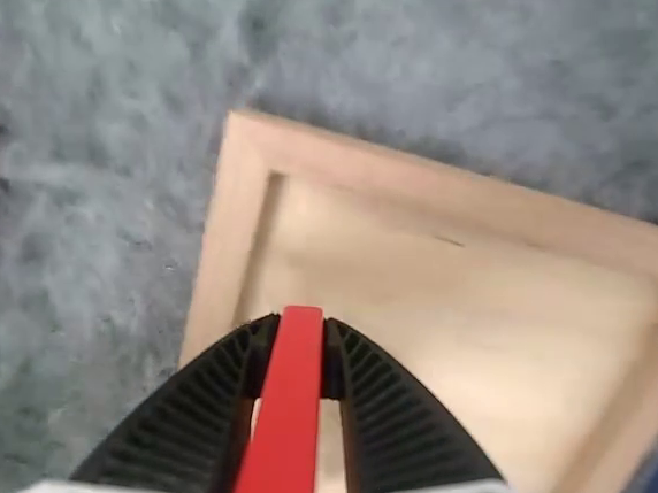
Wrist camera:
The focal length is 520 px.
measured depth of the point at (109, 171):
12.8 centimetres
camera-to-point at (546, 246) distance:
12.1 centimetres
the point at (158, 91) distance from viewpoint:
12.0 centimetres
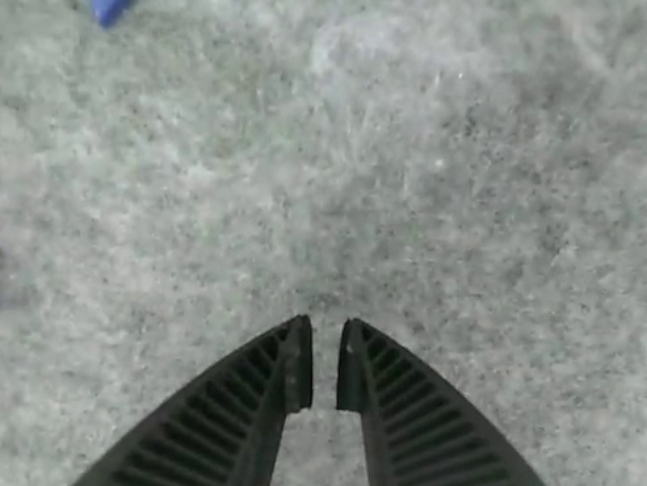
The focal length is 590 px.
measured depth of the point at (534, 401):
14.8 centimetres
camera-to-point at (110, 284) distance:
13.5 centimetres
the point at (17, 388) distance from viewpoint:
13.7 centimetres
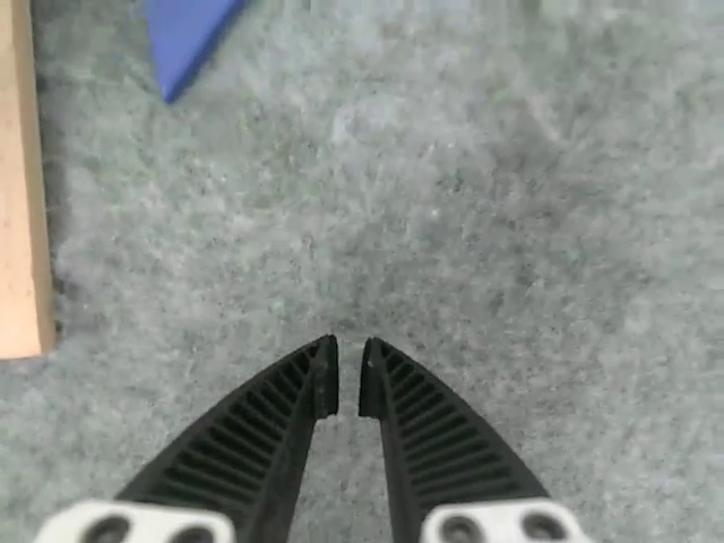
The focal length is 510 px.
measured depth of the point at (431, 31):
14.3 centimetres
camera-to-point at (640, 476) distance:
16.3 centimetres
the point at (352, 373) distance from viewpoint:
14.7 centimetres
